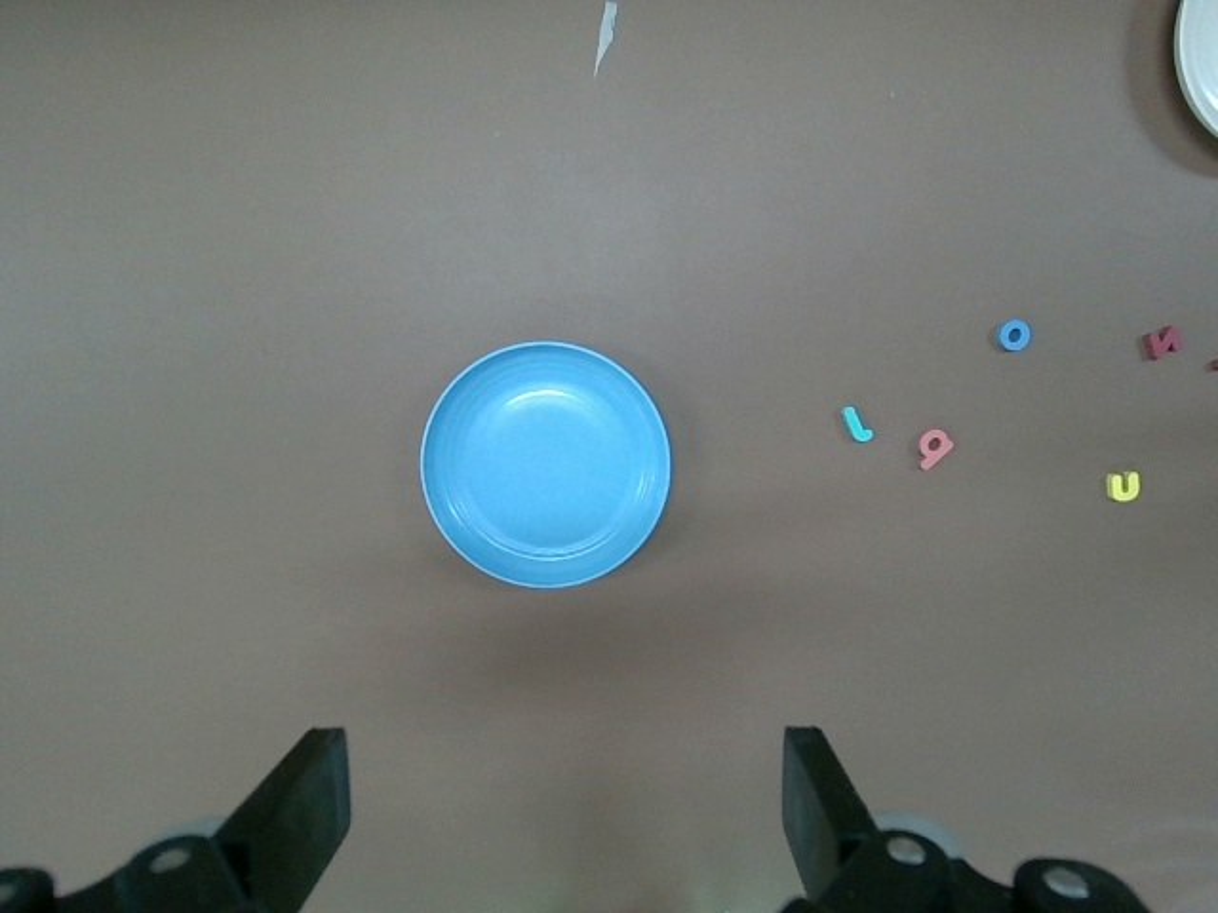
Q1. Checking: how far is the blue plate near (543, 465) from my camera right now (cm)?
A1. about 60.1 centimetres

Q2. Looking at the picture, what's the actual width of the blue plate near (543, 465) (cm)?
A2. about 19.6 centimetres

